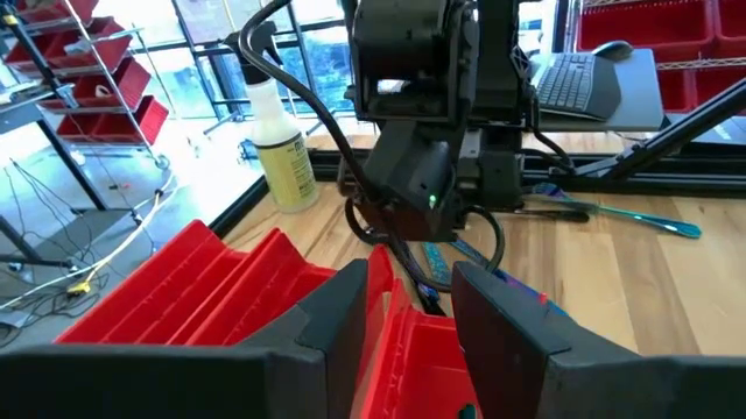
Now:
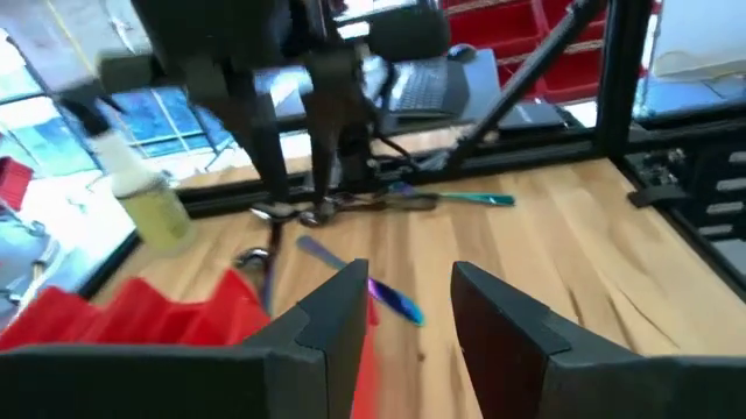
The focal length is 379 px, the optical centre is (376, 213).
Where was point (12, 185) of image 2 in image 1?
[150, 121]
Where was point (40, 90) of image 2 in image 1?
[184, 40]
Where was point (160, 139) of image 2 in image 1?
hidden
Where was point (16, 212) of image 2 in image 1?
[150, 145]
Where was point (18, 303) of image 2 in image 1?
[140, 223]
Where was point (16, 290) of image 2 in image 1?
[140, 211]
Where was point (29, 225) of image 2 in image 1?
[156, 157]
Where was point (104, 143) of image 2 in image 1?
[256, 92]
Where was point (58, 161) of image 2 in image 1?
[185, 106]
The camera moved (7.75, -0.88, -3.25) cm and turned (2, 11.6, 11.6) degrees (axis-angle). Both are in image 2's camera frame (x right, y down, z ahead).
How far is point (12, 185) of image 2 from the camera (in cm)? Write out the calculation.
Same point in image 1: (150, 121)
Lens distortion: small
With the camera's turn undone = (150, 121) rotated by (-2, -11.6, -11.6) degrees = (16, 184)
Shift in x = 16 − 12 = 4 px, too small to triangulate
Estimated depth ≈ 290.7 cm
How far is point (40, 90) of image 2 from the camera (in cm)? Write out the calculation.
Same point in image 1: (184, 40)
Lens distortion: small
With the camera's turn undone = (184, 40) rotated by (-2, -11.6, -11.6) degrees = (43, 87)
Shift in x = 43 − 40 = 3 px, too small to triangulate
Estimated depth ≈ 295.4 cm
